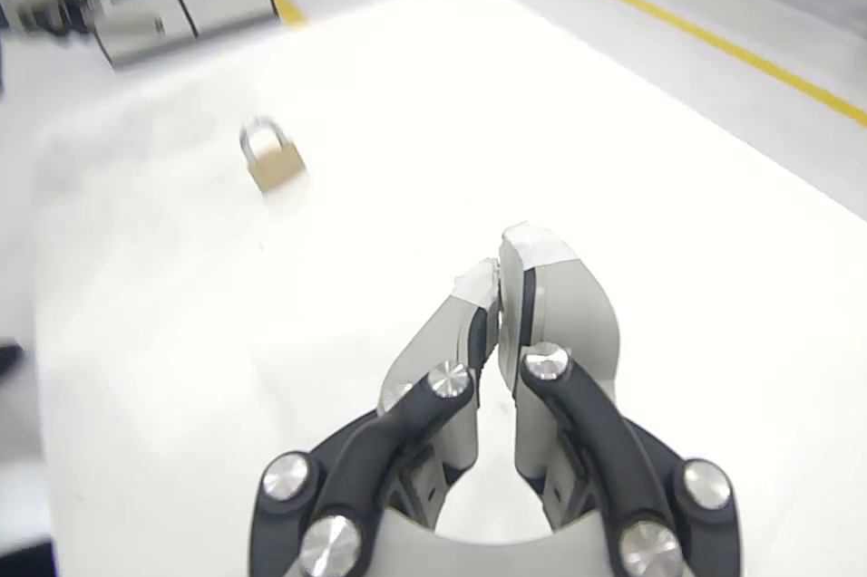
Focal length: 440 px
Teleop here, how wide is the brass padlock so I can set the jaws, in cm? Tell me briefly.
The physical width of the brass padlock comes out to 3.9 centimeters.

